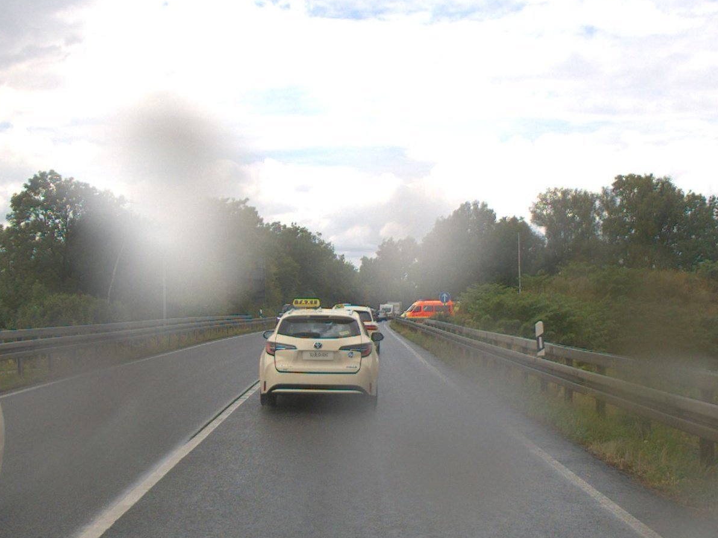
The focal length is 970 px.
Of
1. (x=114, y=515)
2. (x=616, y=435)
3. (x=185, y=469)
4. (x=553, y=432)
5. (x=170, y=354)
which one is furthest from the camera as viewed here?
(x=170, y=354)

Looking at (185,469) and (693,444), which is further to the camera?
(693,444)

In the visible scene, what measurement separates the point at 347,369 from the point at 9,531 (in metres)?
7.43

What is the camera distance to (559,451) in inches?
409

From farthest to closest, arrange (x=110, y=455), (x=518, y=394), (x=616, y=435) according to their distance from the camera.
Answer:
(x=518, y=394) > (x=616, y=435) > (x=110, y=455)

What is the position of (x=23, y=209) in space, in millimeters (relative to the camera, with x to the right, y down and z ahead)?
(-26548, -4451, 77194)

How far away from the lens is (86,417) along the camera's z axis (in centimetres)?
1247

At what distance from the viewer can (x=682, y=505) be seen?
7531mm

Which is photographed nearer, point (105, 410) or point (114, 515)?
point (114, 515)

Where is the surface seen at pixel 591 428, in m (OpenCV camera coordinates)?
(2.83, 1.85, 11.77)

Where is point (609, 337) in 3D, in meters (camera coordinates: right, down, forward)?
(11.39, 2.99, 44.03)

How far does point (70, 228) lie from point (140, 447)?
7025 cm

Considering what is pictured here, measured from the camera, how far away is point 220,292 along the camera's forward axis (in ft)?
217

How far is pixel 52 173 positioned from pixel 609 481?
77.2m

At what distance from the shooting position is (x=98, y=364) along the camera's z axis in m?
23.3

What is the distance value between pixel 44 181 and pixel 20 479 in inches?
3012

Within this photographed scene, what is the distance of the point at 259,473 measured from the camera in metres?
8.78

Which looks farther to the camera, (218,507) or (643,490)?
(643,490)

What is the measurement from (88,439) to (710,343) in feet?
124

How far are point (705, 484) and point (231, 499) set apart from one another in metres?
4.11

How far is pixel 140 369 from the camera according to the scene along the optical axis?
22095 millimetres

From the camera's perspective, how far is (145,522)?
6.96 meters

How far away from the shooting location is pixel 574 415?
12199mm
